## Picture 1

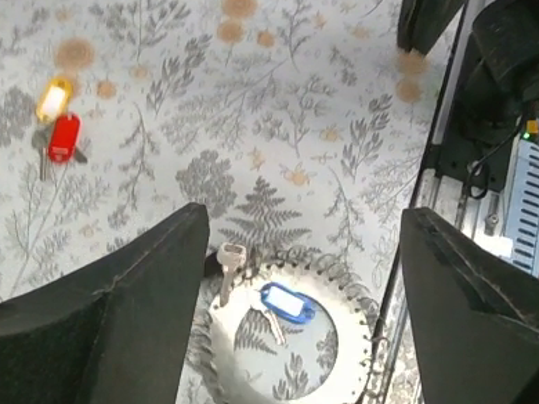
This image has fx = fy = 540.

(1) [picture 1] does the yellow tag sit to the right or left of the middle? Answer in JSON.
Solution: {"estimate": "left"}
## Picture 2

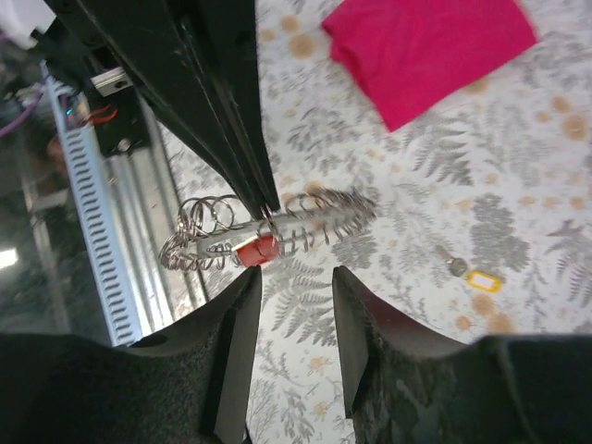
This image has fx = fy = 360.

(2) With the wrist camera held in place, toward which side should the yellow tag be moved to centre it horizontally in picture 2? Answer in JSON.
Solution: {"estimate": "left"}
